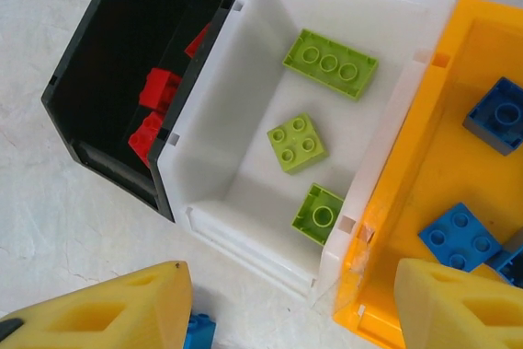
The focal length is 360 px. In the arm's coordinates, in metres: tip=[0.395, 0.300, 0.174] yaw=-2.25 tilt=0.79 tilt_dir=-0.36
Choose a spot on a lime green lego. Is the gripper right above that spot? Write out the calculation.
Lime green lego: at (325, 61)
Going straight down, the gripper lands at: (345, 265)
Offset right in the picture ≈ -0.017 m
Offset up in the picture ≈ 0.138 m
Picture right, in the arm's axes = (cos(yaw), sin(yaw)) = (cos(-2.25), sin(-2.25)) = (-0.628, -0.778)
Picture up, in the arm's axes = (-sin(yaw), cos(yaw)) = (0.778, -0.628)
Move = offset right * picture right + offset up * picture up = -0.017 * (-0.628, -0.778) + 0.138 * (0.778, -0.628) = (0.118, -0.073) m
New position = tip + move = (0.395, 0.300) + (0.118, -0.073) = (0.513, 0.227) m
Length of the move = sqrt(0.118^2 + (-0.073)^2) = 0.139 m
Lined up (within 0.02 m)? 0.139 >= 0.02, so no
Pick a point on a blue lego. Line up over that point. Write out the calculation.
Blue lego: at (507, 113)
Going straight down, the gripper lands at: (345, 265)
Offset right in the picture ≈ 0.091 m
Offset up in the picture ≈ 0.081 m
Picture right, in the arm's axes = (cos(yaw), sin(yaw)) = (cos(-2.25), sin(-2.25)) = (-0.628, -0.778)
Picture up, in the arm's axes = (-sin(yaw), cos(yaw)) = (0.778, -0.628)
Move = offset right * picture right + offset up * picture up = 0.091 * (-0.628, -0.778) + 0.081 * (0.778, -0.628) = (0.006, -0.122) m
New position = tip + move = (0.395, 0.300) + (0.006, -0.122) = (0.401, 0.178) m
Length of the move = sqrt(0.006^2 + (-0.122)^2) = 0.122 m
Lined up before moving (within 0.02 m)? 0.122 >= 0.02, so no
